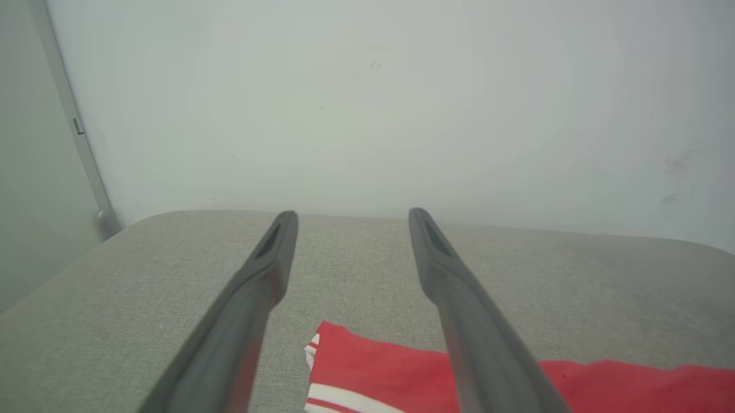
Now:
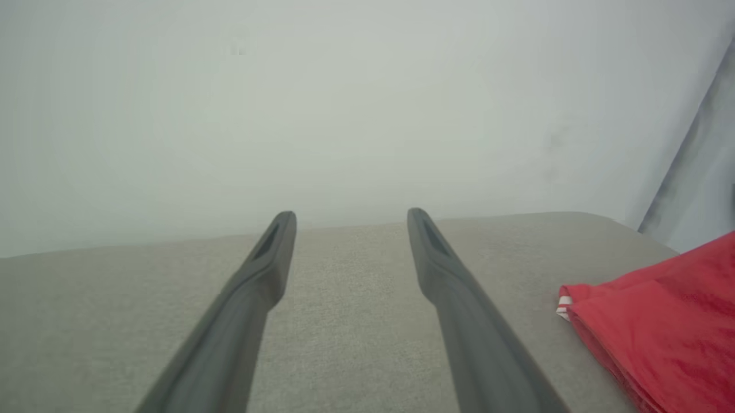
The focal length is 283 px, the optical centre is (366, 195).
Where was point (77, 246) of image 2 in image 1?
[232, 208]
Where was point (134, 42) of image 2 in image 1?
[300, 54]
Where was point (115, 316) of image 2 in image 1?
[293, 258]
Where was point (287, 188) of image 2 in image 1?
[397, 182]
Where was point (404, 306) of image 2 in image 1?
[516, 292]
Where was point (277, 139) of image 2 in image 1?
[397, 138]
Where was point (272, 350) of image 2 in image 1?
[411, 302]
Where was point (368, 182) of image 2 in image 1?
[471, 184]
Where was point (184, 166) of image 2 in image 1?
[320, 155]
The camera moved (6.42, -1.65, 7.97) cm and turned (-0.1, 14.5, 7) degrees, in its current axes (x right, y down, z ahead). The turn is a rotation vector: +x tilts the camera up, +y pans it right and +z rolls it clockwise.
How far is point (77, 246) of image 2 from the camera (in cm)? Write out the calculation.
Same point in image 1: (232, 208)
Lens distortion: too large to triangulate
Depth by eye ≈ 52.1 cm
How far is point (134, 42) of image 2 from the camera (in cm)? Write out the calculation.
Same point in image 1: (300, 54)
Lens distortion: too large to triangulate
Depth by eye ≈ 42.7 cm
